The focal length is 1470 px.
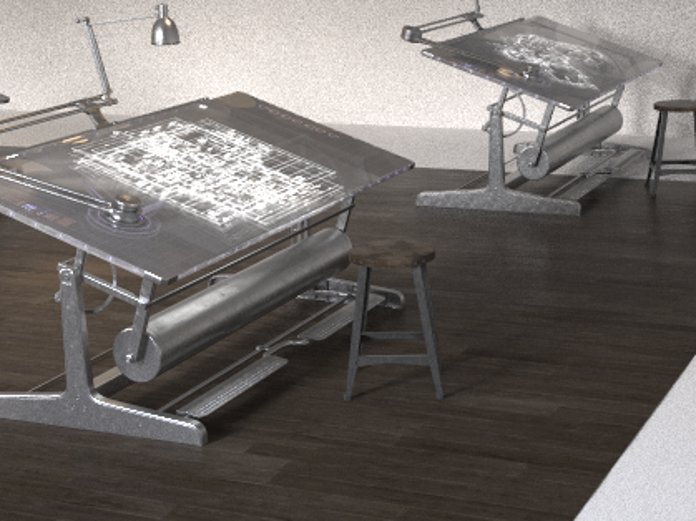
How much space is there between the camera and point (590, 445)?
4825mm

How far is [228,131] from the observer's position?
244 inches

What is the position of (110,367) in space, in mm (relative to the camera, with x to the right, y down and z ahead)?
(-937, 425, 5832)

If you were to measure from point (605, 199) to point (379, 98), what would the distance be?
3.27 meters

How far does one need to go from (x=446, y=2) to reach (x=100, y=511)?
718cm

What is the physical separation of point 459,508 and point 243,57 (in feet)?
25.8

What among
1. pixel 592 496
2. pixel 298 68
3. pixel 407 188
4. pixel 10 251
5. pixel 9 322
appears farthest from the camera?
pixel 298 68

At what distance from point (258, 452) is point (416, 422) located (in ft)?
1.91

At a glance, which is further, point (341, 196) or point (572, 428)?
point (341, 196)

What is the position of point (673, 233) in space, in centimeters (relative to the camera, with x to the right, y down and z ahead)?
(170, -14, 765)

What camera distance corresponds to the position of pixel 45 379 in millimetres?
5727

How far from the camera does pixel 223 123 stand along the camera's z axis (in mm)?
6272

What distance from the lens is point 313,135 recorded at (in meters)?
6.45

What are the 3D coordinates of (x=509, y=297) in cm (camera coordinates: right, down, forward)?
(72, 17, 658)

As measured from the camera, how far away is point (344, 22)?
11.4 meters

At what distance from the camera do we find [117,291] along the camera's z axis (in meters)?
5.01

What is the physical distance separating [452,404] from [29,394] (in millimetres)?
1510

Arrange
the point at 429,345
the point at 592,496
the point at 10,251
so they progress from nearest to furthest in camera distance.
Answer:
the point at 592,496 → the point at 429,345 → the point at 10,251

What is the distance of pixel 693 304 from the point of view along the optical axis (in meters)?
6.37

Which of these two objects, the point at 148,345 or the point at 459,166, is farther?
the point at 459,166

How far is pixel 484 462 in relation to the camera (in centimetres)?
472

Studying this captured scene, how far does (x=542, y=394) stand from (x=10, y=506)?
1.94 meters

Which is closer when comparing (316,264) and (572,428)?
(572,428)
